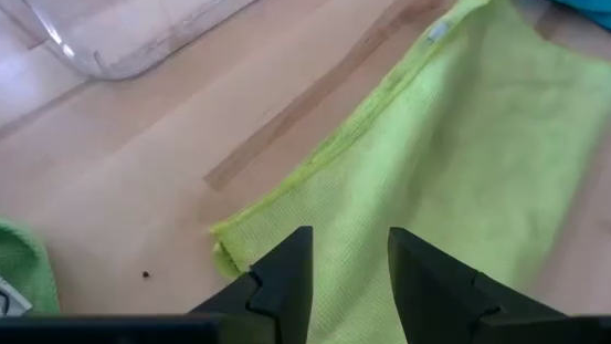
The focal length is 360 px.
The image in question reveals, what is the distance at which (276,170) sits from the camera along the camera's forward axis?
0.20m

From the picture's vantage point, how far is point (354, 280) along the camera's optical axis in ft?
0.58

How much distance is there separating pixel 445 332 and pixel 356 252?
0.11m

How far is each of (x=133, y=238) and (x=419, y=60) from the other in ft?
0.67

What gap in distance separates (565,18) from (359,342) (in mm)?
333

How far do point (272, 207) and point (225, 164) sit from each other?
37 millimetres

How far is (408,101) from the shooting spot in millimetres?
221

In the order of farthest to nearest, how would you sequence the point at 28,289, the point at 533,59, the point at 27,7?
the point at 533,59 → the point at 27,7 → the point at 28,289

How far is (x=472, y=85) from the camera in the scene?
252 mm

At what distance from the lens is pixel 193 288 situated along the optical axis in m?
0.17

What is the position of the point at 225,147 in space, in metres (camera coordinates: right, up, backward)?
(-0.045, 0.014, -0.206)

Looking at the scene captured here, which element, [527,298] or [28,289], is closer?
[527,298]

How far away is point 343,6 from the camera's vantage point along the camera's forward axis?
0.27 meters

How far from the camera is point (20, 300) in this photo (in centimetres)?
14.8

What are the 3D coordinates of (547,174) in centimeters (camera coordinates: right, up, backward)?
(16.1, -0.1, -23.1)

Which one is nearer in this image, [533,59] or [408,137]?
[408,137]

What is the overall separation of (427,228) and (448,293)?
0.14 metres

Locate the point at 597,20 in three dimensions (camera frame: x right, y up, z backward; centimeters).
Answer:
(26.3, 13.6, -31.2)

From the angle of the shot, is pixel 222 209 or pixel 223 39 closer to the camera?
pixel 222 209

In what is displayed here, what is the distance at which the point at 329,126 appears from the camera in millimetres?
222

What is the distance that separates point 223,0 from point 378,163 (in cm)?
16.3

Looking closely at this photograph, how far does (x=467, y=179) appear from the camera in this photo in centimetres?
21.9

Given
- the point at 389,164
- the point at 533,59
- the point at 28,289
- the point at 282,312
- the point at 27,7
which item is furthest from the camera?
the point at 533,59
